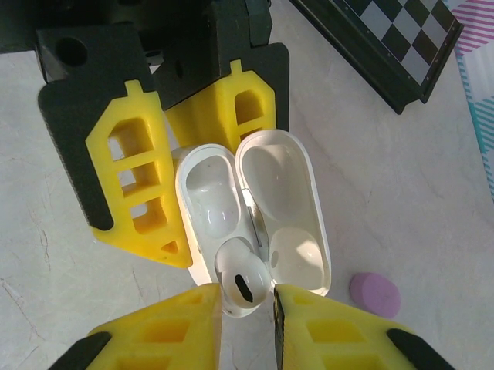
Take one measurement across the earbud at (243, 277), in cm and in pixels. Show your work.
Real size ~ 2.1 cm
Opposite edges: (220, 246), (261, 301)
Apparent size = sqrt((261 - 220)**2 + (301 - 246)**2) = 69 px
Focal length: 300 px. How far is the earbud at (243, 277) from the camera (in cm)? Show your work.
Distance from the camera = focal length * real size / apparent size = 300 * 2.1 / 69 = 9.1 cm
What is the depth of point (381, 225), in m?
0.38
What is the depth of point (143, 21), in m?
0.09
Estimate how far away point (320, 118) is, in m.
0.37
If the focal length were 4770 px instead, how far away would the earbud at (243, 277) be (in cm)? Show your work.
Distance from the camera = focal length * real size / apparent size = 4770 * 2.1 / 69 = 145.2 cm
